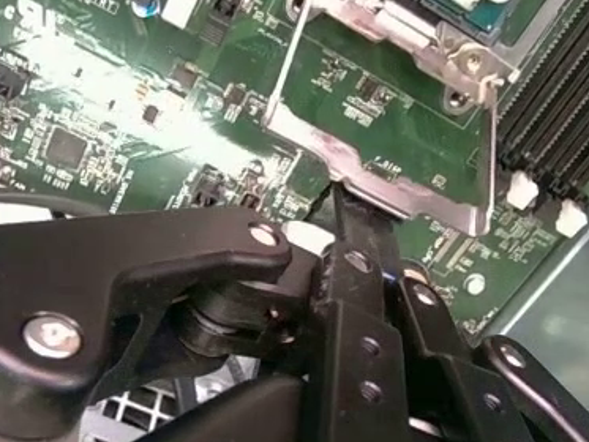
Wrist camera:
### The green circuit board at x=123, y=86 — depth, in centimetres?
19.4 centimetres

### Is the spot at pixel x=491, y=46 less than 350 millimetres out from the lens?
yep

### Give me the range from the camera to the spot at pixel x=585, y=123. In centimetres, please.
19.8 centimetres

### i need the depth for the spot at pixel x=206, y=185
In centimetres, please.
20.8 centimetres

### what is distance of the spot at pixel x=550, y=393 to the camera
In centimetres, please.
10.9 centimetres

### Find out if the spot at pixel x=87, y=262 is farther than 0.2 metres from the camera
nope

